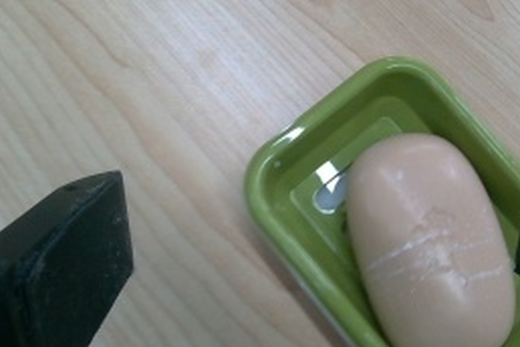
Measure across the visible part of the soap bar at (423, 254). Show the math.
Physical size ~ 5.6 cm
Edges: (362, 273), (501, 230)
Size in pixels = sqrt((501 - 362)**2 + (273 - 230)**2) = 145 px
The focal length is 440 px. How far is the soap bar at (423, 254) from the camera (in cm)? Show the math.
Distance from the camera = focal length * physical size / size in pixels = 440 * 5.6 / 145 = 17.0 cm
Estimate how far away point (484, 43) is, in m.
0.216
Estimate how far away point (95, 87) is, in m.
0.201
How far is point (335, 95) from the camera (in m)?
0.170
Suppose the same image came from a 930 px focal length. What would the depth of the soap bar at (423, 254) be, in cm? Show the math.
Distance from the camera = focal length * physical size / size in pixels = 930 * 5.6 / 145 = 35.9 cm
